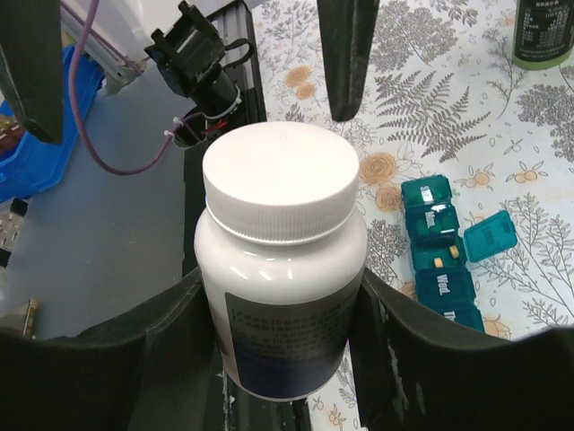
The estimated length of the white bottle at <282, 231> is 3.5 inches.
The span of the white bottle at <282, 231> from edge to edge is 1.8 inches.
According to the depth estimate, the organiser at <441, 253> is 10.9 inches from the camera.
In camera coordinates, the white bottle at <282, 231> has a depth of 3.1 inches.
